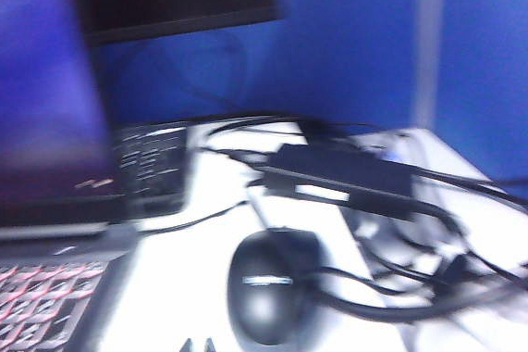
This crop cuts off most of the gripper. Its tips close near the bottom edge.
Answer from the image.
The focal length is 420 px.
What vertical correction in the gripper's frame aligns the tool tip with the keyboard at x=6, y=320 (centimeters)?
Down: 12 centimeters.

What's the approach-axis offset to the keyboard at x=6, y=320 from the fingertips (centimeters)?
10 centimeters.

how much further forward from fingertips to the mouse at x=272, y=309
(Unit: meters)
0.09 meters.

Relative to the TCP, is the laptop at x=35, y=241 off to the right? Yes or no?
No.

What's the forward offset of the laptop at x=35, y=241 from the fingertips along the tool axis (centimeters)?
18 centimeters.

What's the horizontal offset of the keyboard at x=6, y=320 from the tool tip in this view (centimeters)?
Left: 13 centimeters.

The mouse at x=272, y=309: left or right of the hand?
Right.

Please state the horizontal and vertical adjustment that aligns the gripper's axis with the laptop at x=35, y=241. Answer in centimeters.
Left: 15 centimeters; down: 12 centimeters.

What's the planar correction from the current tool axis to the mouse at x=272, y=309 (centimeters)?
Right: 3 centimeters; down: 9 centimeters.

